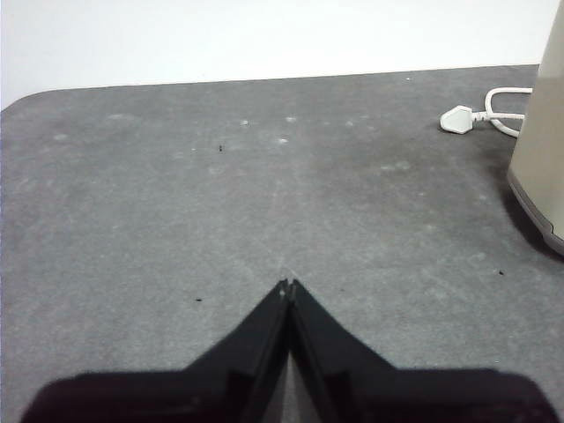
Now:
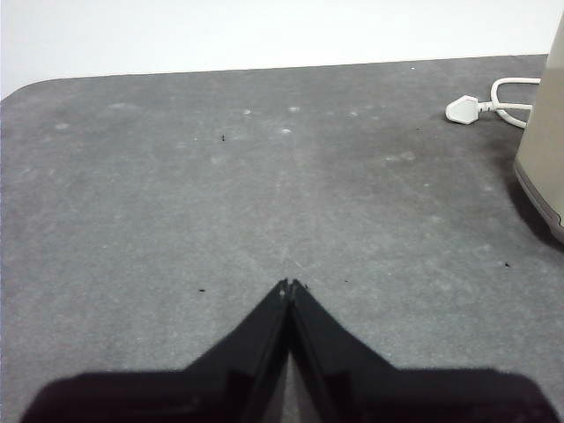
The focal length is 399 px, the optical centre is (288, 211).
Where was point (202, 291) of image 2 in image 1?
[199, 300]
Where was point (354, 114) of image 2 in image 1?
[350, 124]
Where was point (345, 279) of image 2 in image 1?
[341, 288]
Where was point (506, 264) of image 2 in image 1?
[500, 272]
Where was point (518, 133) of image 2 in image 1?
[511, 142]
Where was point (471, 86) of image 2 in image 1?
[465, 96]
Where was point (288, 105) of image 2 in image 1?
[285, 115]
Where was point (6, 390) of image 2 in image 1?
[4, 401]
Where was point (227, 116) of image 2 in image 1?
[225, 127]
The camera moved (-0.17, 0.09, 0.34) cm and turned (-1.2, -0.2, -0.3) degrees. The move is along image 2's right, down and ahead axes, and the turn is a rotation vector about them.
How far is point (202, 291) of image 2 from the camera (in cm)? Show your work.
Same point in image 1: (199, 300)
Lens distortion: small
Without the rotation = (199, 300) rotated by (1.2, 0.2, 0.3) degrees = (200, 291)
Disparity in x = 200 - 202 = -2 px, too small to triangulate
Depth by eye ≈ 27.5 cm
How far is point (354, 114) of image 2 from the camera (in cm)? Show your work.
Same point in image 1: (350, 124)
Lens distortion: small
Without the rotation = (350, 124) rotated by (1.2, 0.2, 0.3) degrees = (352, 115)
Disparity in x = 352 - 354 = -2 px, too small to triangulate
Depth by eye ≈ 52.7 cm
